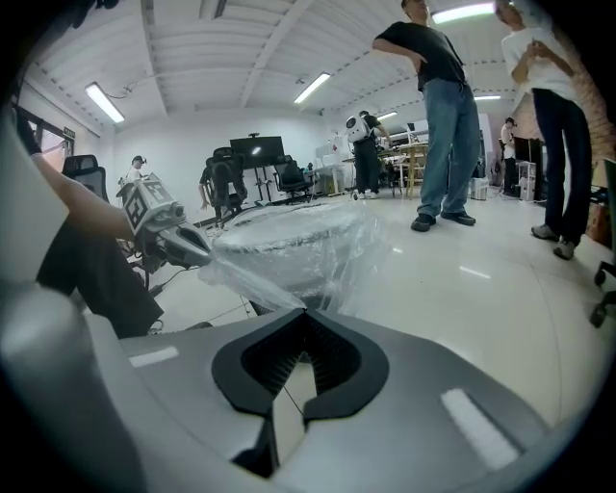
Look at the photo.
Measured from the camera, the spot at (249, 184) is 11ft away.
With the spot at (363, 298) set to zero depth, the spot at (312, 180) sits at 11ft.
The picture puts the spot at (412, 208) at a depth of 4ft.
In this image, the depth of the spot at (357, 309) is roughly 1ft.
